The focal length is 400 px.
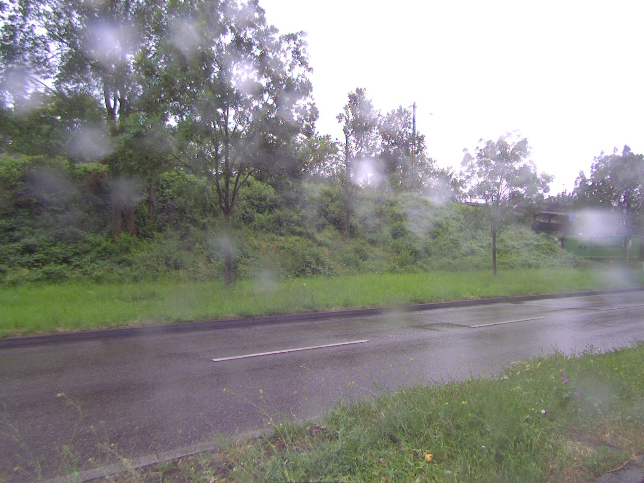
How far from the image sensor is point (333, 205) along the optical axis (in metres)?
25.8

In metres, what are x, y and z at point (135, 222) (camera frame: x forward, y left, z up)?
(17.88, 8.52, 0.82)

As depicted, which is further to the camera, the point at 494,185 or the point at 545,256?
the point at 545,256

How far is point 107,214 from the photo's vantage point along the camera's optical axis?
1802cm

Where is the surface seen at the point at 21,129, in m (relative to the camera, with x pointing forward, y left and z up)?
(14.76, 11.36, 4.07)

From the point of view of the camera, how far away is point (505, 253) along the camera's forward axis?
28.0 metres

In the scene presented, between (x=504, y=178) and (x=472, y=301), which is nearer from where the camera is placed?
(x=472, y=301)

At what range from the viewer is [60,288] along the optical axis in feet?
37.2

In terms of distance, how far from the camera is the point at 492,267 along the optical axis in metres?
21.6

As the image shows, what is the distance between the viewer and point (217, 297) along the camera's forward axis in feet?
38.2

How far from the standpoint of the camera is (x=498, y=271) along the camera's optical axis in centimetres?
2185

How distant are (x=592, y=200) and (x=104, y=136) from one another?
31.5m

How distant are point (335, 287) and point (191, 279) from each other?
5.49 metres

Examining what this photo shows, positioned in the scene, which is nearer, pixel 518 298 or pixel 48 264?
pixel 48 264

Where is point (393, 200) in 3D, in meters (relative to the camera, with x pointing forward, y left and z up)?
(31.36, -5.61, 3.09)

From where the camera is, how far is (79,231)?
615 inches

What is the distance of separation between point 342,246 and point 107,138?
12.6 m

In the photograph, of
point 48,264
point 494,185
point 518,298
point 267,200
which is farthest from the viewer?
point 267,200

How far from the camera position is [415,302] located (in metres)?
12.4

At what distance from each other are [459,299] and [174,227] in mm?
13296

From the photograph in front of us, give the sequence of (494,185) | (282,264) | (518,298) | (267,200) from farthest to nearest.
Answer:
1. (267,200)
2. (494,185)
3. (282,264)
4. (518,298)

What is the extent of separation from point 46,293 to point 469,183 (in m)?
19.2

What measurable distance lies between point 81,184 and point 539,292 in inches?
824
